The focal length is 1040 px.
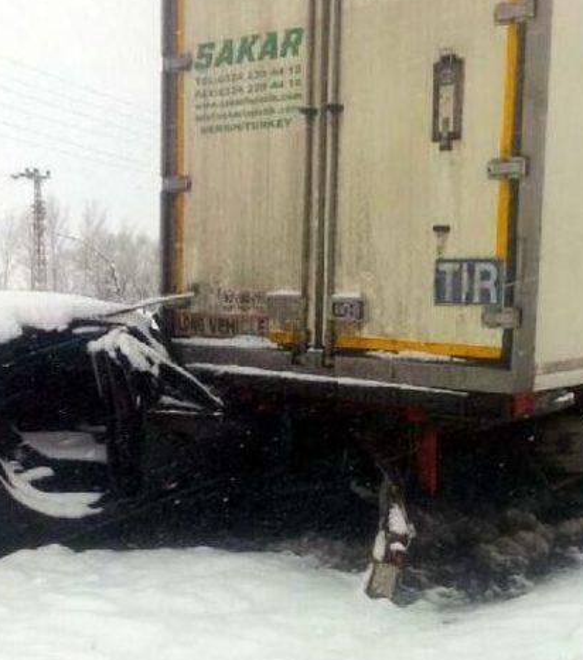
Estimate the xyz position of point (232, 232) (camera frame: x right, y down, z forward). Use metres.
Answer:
(-0.34, -0.56, 5.94)

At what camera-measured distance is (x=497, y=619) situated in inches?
193

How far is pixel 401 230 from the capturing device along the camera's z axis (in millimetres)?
5189

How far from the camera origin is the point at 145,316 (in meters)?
6.40

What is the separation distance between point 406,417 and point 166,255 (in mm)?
1874

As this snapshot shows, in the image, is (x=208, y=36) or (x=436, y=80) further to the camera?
(x=208, y=36)

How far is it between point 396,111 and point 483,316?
1138 millimetres

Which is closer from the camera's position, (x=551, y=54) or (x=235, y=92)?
(x=551, y=54)

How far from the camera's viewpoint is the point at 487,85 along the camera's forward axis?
192 inches

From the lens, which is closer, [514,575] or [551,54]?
[551,54]

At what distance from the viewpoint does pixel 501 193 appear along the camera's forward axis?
485 cm

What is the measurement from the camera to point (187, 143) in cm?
618

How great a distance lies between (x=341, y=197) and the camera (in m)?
5.41

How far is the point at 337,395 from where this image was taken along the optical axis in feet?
17.7

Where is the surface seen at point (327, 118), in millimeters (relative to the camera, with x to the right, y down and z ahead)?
(190, -1117, 5435)

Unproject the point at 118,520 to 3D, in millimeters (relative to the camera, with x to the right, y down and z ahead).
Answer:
(-937, 1029, 5682)

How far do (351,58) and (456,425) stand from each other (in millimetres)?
1964

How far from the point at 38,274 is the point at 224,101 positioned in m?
38.2

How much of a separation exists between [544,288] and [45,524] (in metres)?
2.84

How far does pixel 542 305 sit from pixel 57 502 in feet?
8.99

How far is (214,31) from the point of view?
5958 millimetres
